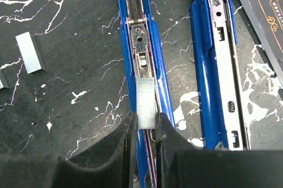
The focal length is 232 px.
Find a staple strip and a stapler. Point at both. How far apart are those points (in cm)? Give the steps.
Staple strip: at (147, 102), depth ≈ 15.3 cm
Stapler: at (142, 40), depth ≈ 17.3 cm
Gap in the image plane ≈ 4.6 cm
Depth gap = 17.3 - 15.3 = 2.0 cm
Total distance = sqrt(gap in the image plane^2 + depth gap^2) = sqrt(4.6^2 + 2.0^2) = 5.0 cm
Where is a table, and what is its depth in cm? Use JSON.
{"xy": [65, 3], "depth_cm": 20.2}
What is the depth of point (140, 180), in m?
0.190
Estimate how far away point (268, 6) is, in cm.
18.9
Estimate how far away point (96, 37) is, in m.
0.200
